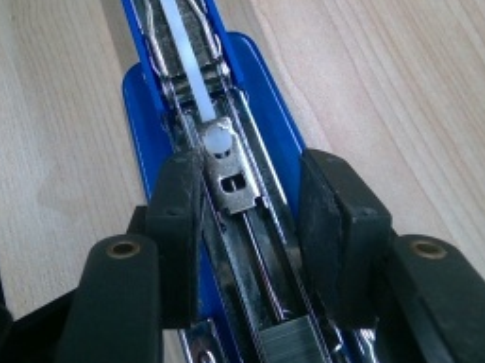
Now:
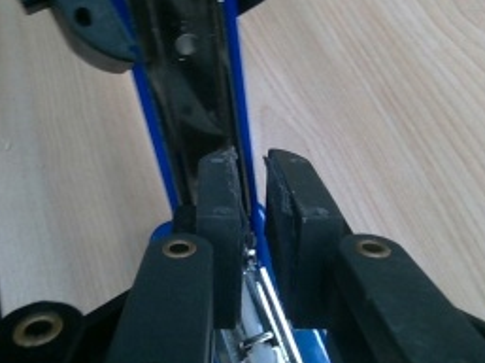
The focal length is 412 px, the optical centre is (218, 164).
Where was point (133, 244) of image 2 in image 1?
[111, 93]
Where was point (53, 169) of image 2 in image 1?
[24, 21]
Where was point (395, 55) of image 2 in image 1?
out of view
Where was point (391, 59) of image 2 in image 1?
out of view
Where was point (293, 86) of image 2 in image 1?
out of view
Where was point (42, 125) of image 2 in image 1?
out of view
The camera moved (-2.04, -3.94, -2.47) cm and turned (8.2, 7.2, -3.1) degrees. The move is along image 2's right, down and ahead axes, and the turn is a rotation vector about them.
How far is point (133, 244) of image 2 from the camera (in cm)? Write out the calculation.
Match in image 1: (111, 93)
Lens distortion: small
Without the rotation = (111, 93) rotated by (-8.2, -7.2, 3.1) degrees = (58, 144)
Parallax in y = 144 − 244 = -100 px
Pixels from centre = 144 − 164 = -20 px
Depth = (focal length × move down − pixels from centre × move ahead) / parallax = (412 × (-3.94) − (-20) × (-2.47)) / (-100) = (-1623.28 − 49.4) / (-100) = -1672.68 / (-100) = 16.7 cm
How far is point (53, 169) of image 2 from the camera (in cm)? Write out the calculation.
Match in image 1: (24, 21)
Lens distortion: small
Without the rotation = (24, 21) rotated by (-8.2, -7.2, 3.1) degrees = (-27, 65)
Parallax in y = 65 − 169 = -104 px
Pixels from centre = 65 − 164 = -99 px
Depth = (focal length × move down − pixels from centre × move ahead) / parallax = (412 × (-3.94) − (-99) × (-2.47)) / (-104) = (-1623.28 − 244.53) / (-104) = -1867.81 / (-104) = 18.0 cm
